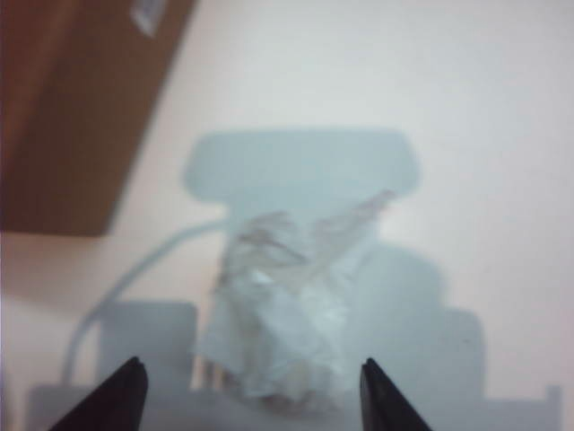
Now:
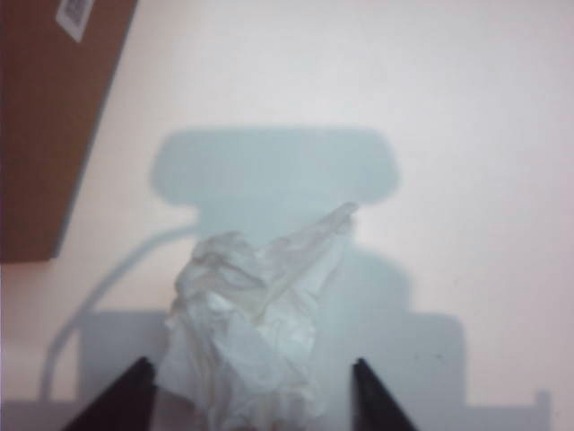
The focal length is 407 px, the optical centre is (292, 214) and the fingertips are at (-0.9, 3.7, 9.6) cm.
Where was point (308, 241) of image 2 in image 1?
[350, 223]
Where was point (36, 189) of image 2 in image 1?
[88, 175]
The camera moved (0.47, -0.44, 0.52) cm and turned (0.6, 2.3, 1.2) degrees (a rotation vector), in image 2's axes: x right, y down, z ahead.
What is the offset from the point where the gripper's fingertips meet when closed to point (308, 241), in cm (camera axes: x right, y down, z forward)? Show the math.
In image 1: (350, 223)
Lens distortion: too large to triangulate
Estimated depth ≈ 13.7 cm
Right of the camera = (x - centre x) * depth / focal length = (308 - 292) * 13.7 / 407 = 0.5 cm
Down from the camera = (y - centre y) * depth / focal length = (241 - 214) * 13.7 / 407 = 0.9 cm
Offset = (right, down, depth) - fingertips = (0.5, 0.9, 13.7) - (-0.9, 3.7, 9.6) = (1.4, -2.8, 4.1) cm
Is that point where the fingertips would close? no
